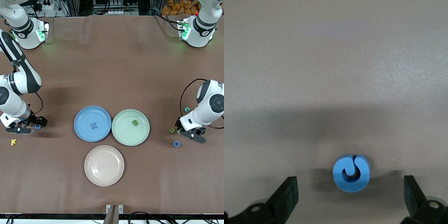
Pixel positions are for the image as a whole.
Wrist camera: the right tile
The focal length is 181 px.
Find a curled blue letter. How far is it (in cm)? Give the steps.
Location: (351, 173)
Edges: (332, 173), (370, 173)
Apparent size = 370 - 332 = 38 px
True size ≈ 3.1 cm
Depth = focal length × true size / apparent size = 181 × 3.1 / 38 = 14.8 cm
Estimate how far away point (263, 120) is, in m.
0.157
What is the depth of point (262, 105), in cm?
15.6
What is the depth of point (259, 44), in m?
0.152
